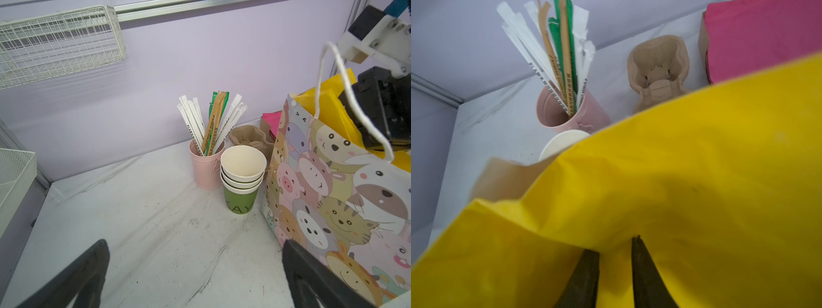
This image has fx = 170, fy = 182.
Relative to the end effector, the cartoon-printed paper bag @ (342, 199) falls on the right.
